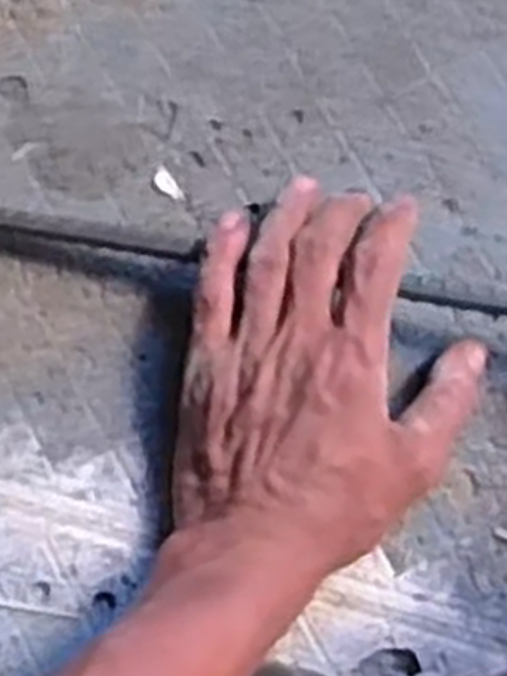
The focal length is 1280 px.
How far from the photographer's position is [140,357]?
55.9 centimetres

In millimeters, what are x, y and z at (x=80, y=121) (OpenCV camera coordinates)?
(-79, -99, 579)

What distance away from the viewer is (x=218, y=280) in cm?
52.5

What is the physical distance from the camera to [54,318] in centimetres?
56.1

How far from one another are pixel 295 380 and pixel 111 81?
0.570ft

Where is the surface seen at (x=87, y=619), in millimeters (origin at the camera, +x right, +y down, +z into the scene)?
(-69, 117, 539)

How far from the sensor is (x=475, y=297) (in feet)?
1.754

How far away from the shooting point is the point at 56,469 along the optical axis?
21.59 inches

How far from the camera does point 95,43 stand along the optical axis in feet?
1.923

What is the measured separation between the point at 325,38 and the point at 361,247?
0.124 m

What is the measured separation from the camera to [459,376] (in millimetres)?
536

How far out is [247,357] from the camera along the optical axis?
0.517 metres

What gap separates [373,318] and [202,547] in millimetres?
112

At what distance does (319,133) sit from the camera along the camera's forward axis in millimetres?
581

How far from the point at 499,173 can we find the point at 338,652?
0.220m

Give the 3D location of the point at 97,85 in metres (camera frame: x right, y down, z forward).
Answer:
(-0.072, -0.116, 0.582)
